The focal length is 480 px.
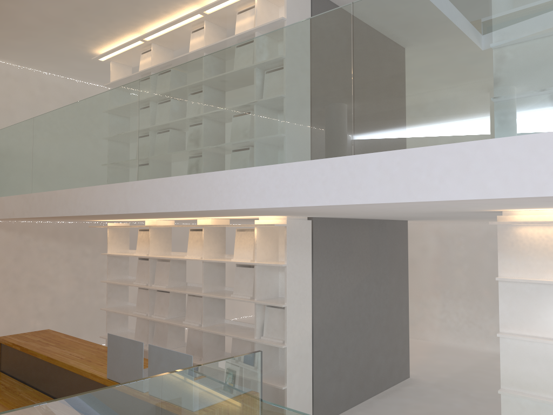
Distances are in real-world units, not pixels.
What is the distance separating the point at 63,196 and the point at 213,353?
205cm

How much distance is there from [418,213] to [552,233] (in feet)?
2.68

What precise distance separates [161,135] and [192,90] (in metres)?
0.42

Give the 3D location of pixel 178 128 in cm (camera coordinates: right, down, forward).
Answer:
(-65, -52, 318)

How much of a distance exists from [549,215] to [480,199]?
3.95 feet

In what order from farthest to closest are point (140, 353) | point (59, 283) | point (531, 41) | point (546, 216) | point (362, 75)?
point (59, 283)
point (140, 353)
point (546, 216)
point (362, 75)
point (531, 41)

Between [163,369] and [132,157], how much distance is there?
1.52m

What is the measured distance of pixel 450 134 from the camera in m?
1.98

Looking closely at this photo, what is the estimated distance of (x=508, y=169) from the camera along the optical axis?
1731mm

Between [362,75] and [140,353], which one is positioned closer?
[362,75]

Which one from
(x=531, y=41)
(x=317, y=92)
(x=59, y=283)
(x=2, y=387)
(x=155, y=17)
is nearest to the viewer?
(x=531, y=41)

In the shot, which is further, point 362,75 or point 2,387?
point 2,387

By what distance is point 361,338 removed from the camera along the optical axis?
4.79 meters

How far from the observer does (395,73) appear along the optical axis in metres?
2.16

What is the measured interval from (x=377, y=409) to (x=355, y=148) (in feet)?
10.6

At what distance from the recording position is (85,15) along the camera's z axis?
4.87 m

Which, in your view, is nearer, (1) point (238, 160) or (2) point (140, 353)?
(1) point (238, 160)

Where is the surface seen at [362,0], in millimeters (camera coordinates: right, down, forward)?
(409, -989, 2287)

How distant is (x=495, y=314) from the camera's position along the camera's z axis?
6.78 metres

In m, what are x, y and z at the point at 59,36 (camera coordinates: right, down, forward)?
(-2.45, -1.92, 5.39)

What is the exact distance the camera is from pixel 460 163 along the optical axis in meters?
1.84

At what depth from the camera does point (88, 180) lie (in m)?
3.94

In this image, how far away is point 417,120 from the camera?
208 cm
